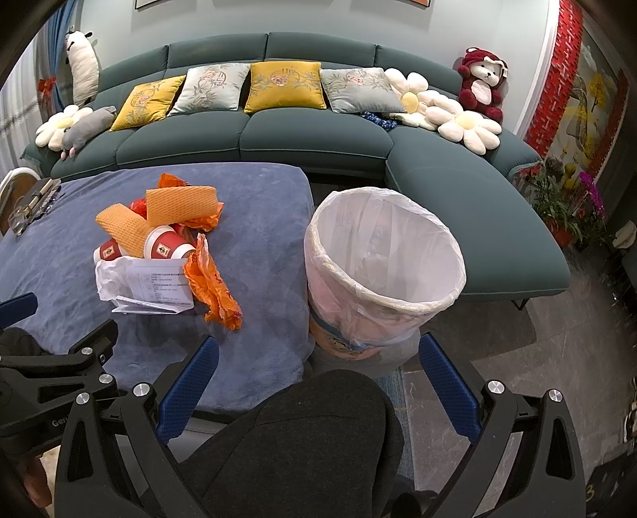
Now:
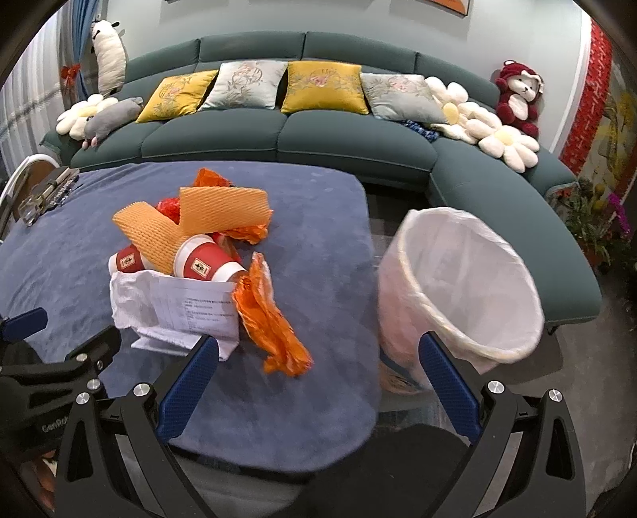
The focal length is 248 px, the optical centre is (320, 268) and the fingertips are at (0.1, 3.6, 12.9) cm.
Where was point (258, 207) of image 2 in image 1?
[209, 201]
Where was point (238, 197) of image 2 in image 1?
[192, 194]
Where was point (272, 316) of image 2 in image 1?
[208, 277]
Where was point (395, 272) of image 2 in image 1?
[308, 241]
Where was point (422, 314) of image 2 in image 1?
[326, 271]
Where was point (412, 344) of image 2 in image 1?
[333, 303]
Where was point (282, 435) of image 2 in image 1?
[224, 380]
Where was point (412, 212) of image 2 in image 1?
[333, 193]
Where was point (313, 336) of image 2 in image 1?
[250, 300]
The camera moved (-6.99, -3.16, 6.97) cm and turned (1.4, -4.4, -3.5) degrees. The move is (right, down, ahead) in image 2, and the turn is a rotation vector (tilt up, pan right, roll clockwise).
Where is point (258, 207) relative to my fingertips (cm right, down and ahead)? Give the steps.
Match in image 1: (209, 201)
Lens distortion: too large to triangulate
Estimated depth ≈ 34.5 cm
Right of the camera ≈ -9.1 cm
Down from the camera ≈ -8.8 cm
Offset = (right, down, depth) − fingertips = (-9.1, -8.8, 34.5) − (0.1, 3.6, 12.9) = (-9.2, -12.4, 21.6) cm
If I closed now, would that point be between the fingertips? no
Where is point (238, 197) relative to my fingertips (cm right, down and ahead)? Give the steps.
Match in image 1: (192, 194)
Lens distortion: too large to triangulate
Estimated depth ≈ 31.7 cm
Right of the camera ≈ -11.2 cm
Down from the camera ≈ -9.6 cm
Offset = (right, down, depth) − fingertips = (-11.2, -9.6, 31.7) − (0.1, 3.6, 12.9) = (-11.3, -13.2, 18.8) cm
If I closed now, would that point be between the fingertips? no
